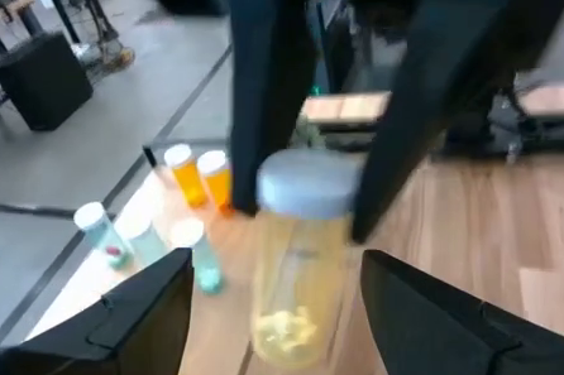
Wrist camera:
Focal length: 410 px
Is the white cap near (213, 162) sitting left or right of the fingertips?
Left.
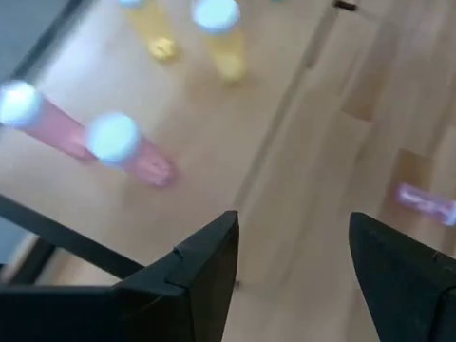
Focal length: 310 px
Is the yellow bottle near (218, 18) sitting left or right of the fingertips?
Left.
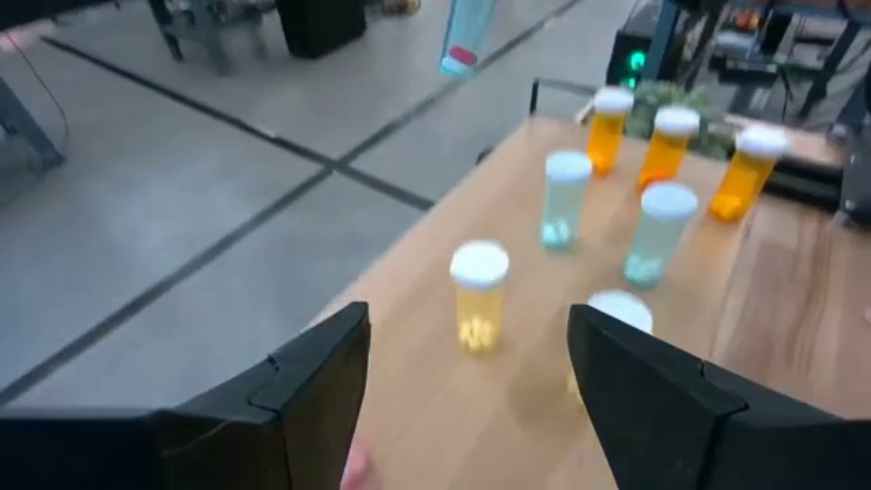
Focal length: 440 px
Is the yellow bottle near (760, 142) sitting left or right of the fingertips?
Right.
